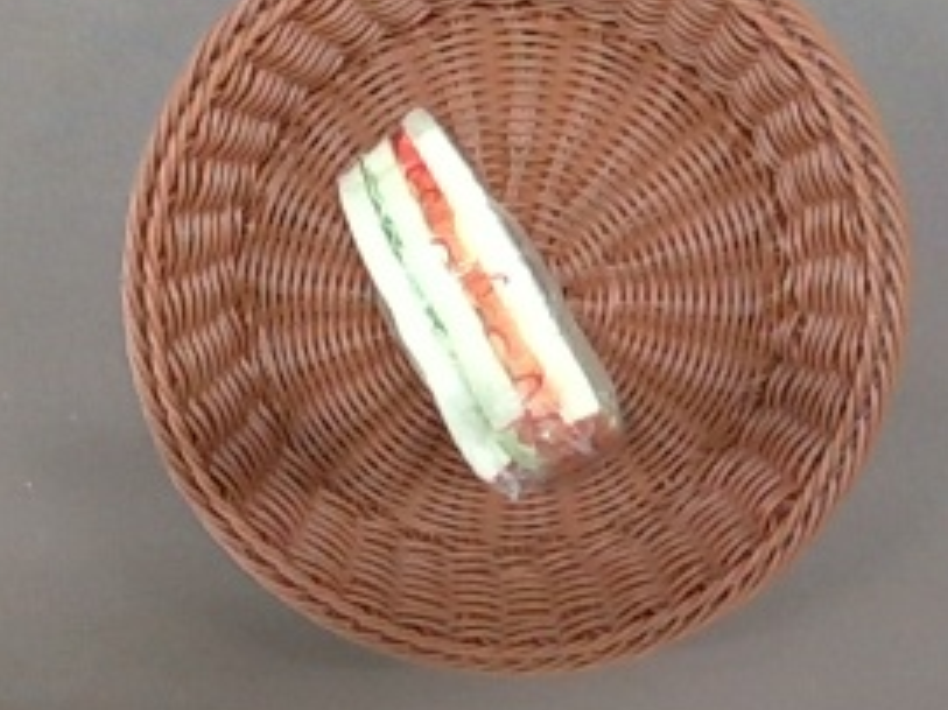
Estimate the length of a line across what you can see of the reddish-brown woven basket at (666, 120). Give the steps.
Physical size ~ 28.7 cm
Opposite edges: (127, 278), (904, 278)
Size in pixels = 904 - 127 = 777 px
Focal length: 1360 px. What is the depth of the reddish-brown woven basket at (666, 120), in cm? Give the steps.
Depth = focal length * physical size / size in pixels = 1360 * 28.7 / 777 = 50.2 cm
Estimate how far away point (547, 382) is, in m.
0.447
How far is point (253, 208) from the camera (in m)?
0.533
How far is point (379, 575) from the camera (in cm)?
55.8
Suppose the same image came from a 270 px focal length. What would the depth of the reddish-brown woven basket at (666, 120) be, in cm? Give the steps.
Depth = focal length * physical size / size in pixels = 270 * 28.7 / 777 = 10.0 cm
